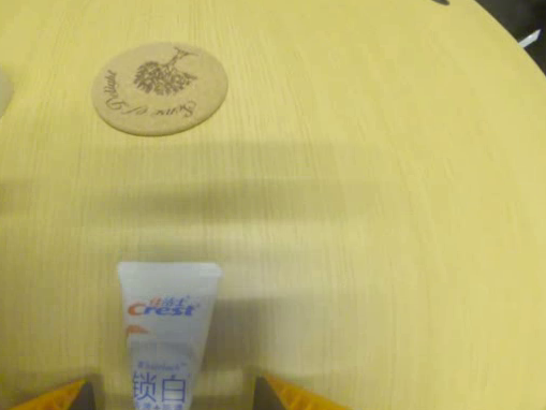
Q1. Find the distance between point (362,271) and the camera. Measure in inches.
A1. 6.8

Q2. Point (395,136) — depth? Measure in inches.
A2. 8.3

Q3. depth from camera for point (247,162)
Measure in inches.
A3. 7.3

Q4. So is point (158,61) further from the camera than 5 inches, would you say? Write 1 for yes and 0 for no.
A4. 1

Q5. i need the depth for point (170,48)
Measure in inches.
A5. 8.1

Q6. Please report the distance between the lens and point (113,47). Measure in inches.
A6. 8.1

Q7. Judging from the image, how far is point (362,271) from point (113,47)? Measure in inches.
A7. 9.0

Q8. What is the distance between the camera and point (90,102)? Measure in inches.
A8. 7.2

